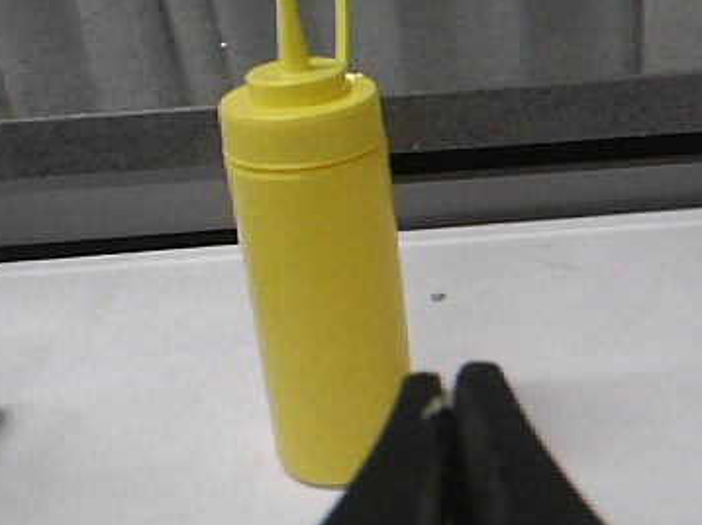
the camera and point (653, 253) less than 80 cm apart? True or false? True.
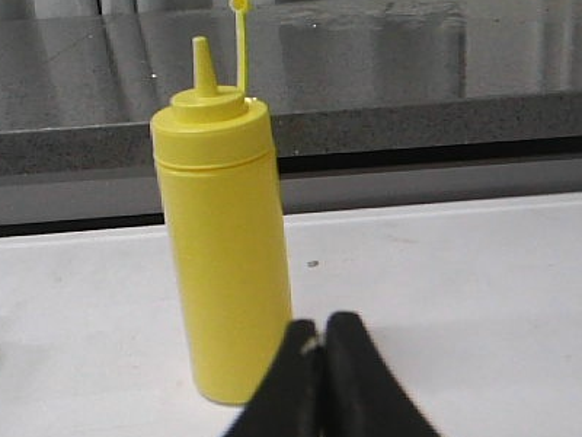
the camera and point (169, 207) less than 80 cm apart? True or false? True.
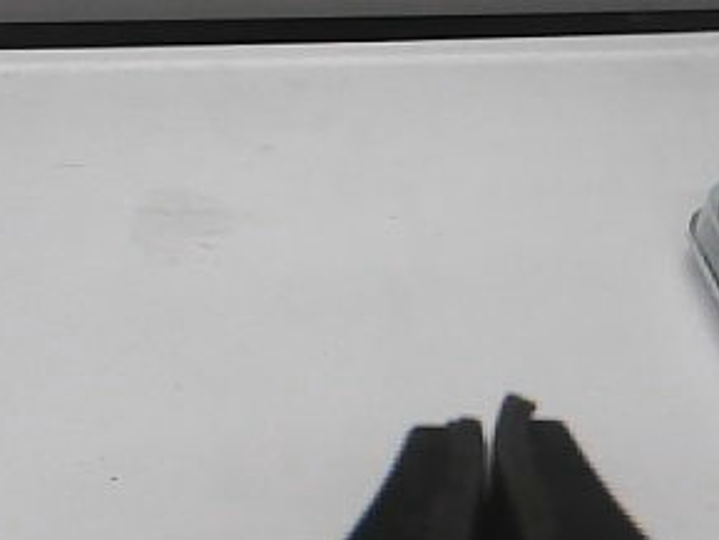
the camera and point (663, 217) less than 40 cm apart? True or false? False.
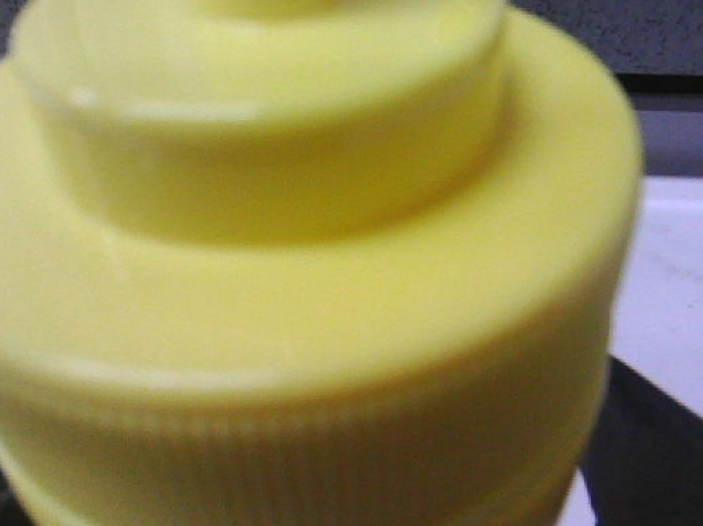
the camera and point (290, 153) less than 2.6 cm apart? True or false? False.
